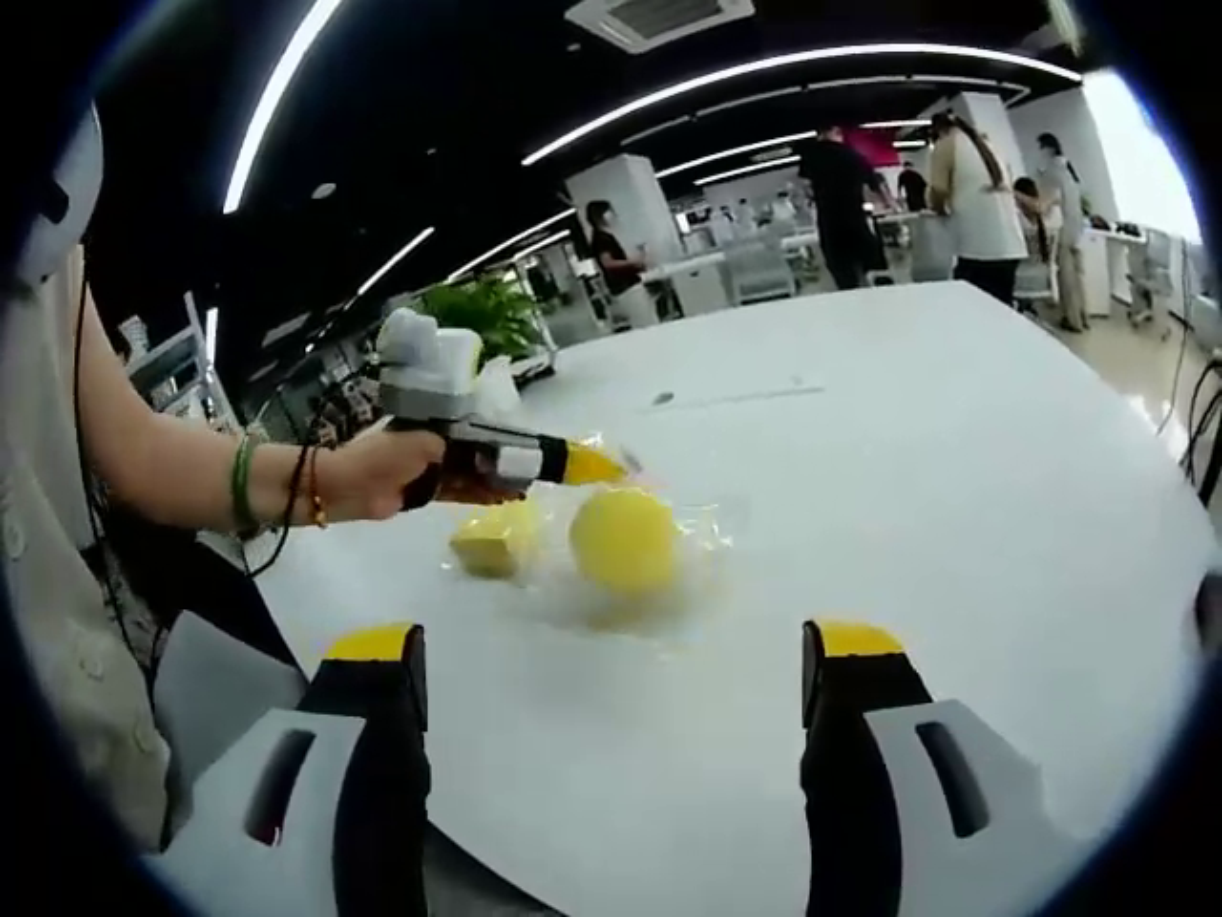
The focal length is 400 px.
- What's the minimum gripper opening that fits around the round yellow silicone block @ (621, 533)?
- 75 millimeters
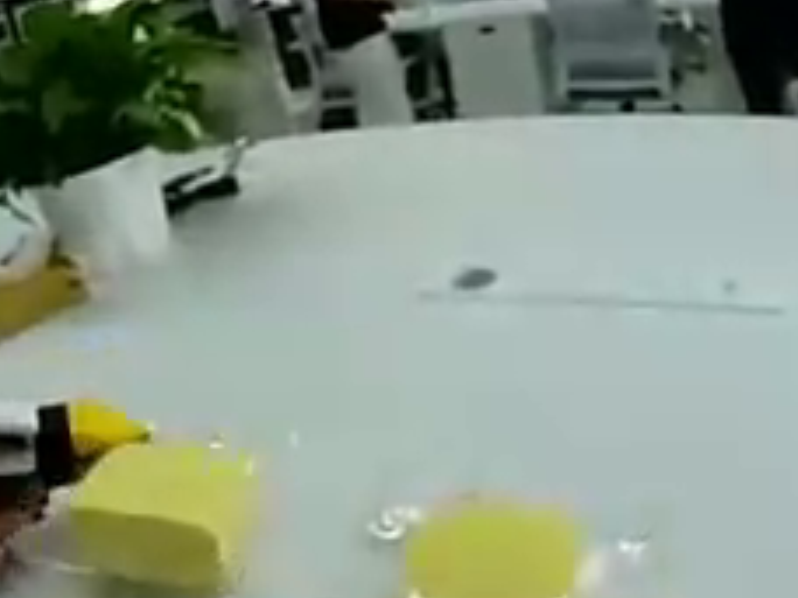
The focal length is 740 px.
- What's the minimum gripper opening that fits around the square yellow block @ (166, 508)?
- 95 millimeters
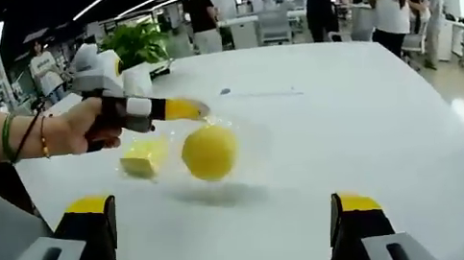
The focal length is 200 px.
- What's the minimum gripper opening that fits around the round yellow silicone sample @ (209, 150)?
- 71 millimeters
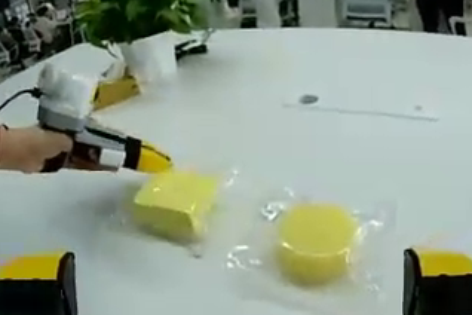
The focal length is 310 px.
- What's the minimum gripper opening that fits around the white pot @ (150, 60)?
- 128 millimeters
